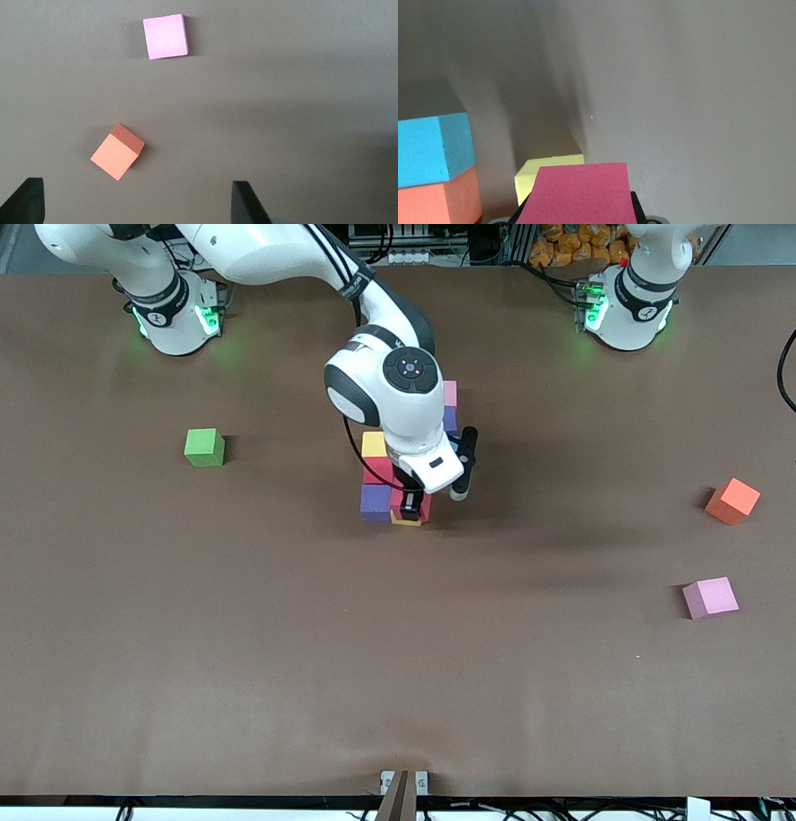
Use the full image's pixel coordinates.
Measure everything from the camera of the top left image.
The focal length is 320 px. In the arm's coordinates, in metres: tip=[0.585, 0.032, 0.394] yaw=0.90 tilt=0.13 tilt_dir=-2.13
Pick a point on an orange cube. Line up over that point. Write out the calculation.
Orange cube: pixel (116, 153)
Going straight down, the gripper lands at: (181, 89)
Gap right in the picture: about -0.106 m
Gap up in the picture: about -0.100 m
Picture right, in the arm's axes = (cos(yaw), sin(yaw)) = (cos(0.90), sin(0.90)) = (0.622, 0.783)
Picture up, in the arm's axes = (-sin(yaw), cos(yaw)) = (-0.783, 0.622)
Move = gap right * picture right + gap up * picture up = -0.106 * (0.622, 0.783) + (-0.100) * (-0.783, 0.622) = (0.012, -0.145) m
Goal = tip + move = (0.585, 0.032) + (0.012, -0.145) = (0.597, -0.113) m
Length of the move = sqrt(0.012^2 + (-0.145)^2) = 0.145 m
Lined up before the move (within 0.02 m)? 0.145 >= 0.02, so no
